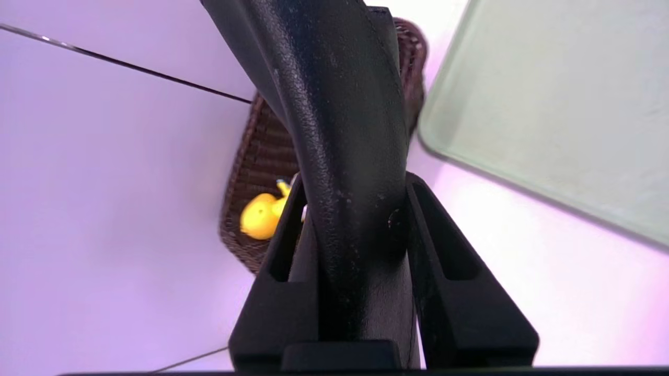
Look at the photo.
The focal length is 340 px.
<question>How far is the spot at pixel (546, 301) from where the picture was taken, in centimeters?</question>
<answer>29.1 centimeters</answer>
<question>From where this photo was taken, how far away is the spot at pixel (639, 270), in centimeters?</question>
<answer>25.3 centimeters</answer>
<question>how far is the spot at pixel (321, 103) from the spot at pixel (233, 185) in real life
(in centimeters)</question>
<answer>36.6 centimeters</answer>
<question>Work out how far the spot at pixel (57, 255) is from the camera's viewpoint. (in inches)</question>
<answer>13.0 inches</answer>
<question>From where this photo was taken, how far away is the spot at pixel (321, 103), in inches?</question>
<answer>3.0 inches</answer>
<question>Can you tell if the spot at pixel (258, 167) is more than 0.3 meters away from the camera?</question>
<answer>Yes</answer>
